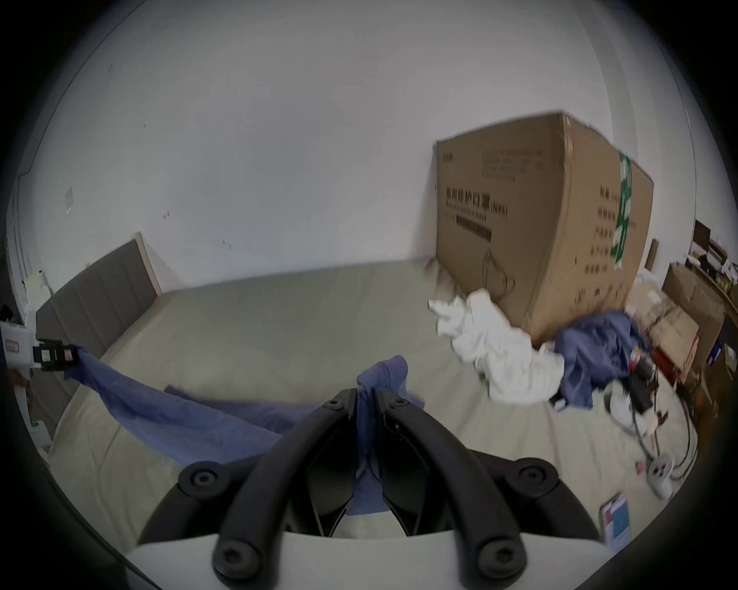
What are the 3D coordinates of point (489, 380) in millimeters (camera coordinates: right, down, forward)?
(216, 152, 336)

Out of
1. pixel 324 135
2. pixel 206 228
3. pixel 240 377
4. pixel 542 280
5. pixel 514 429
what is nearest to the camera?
pixel 514 429

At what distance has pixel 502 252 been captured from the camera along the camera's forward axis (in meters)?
0.434

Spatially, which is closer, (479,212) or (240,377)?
(240,377)

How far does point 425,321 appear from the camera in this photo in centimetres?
53.1

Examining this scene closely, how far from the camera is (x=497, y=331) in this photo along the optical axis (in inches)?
15.84

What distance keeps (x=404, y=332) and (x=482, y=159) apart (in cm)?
47.6

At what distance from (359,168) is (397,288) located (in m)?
0.472

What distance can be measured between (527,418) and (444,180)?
0.761 meters

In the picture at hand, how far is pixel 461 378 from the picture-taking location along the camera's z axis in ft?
1.207

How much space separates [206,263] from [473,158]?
115.8 cm

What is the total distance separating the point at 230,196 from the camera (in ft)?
2.391

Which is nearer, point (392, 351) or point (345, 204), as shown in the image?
point (392, 351)

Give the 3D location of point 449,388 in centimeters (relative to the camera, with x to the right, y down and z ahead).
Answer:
(14.5, 16.7, 35.3)

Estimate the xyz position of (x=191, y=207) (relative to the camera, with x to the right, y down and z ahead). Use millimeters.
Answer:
(-805, -400, 719)

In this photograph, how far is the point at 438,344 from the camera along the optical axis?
45.5cm

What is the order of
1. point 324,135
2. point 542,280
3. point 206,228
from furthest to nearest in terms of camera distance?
point 206,228 → point 324,135 → point 542,280

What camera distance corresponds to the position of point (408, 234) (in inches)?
34.30

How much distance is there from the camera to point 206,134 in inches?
22.45

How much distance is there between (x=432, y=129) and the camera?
2.157ft

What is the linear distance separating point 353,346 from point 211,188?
88.0cm

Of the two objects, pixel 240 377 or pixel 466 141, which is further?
pixel 466 141

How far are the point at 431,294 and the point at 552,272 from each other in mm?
373
